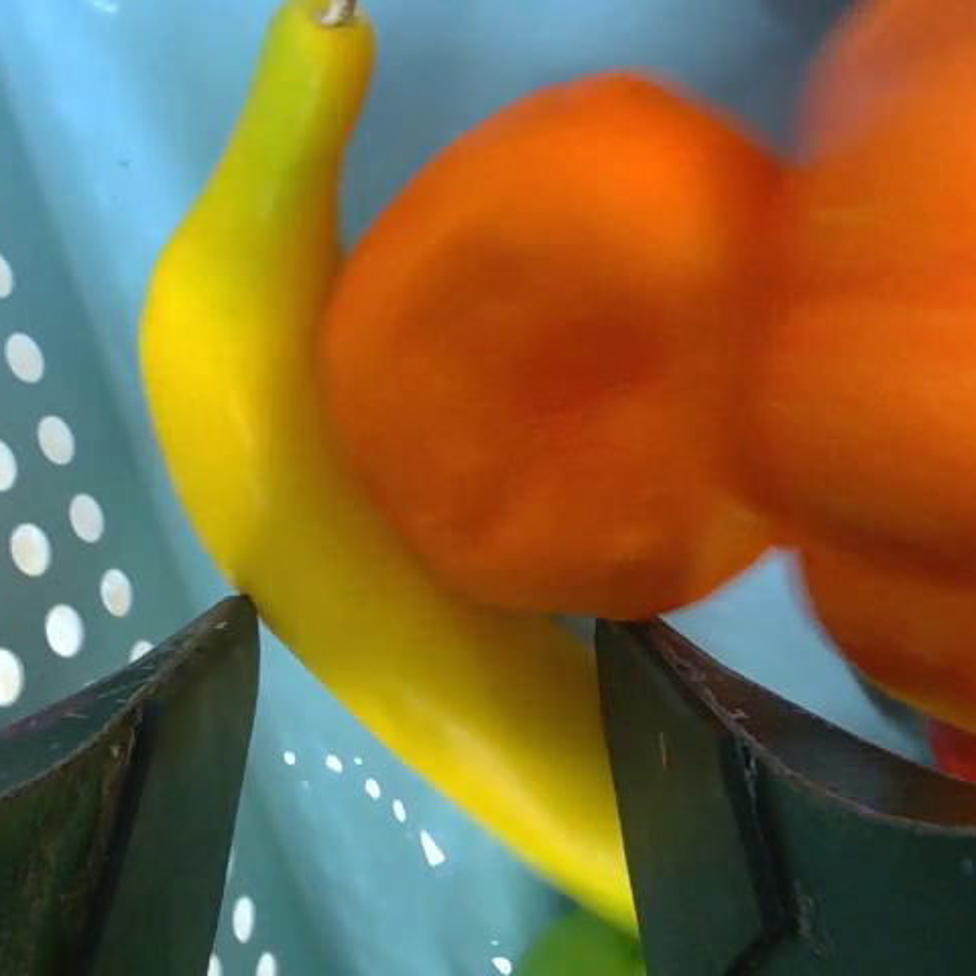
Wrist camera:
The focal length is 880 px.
**Question:** If someone said the orange at (545, 346) is to the right of the yellow banana in this photo, would they be right?
**Answer:** Yes.

**Question:** Is it wrong to say that the yellow banana sits right of the orange at (545, 346) from the camera's point of view?
**Answer:** Yes.

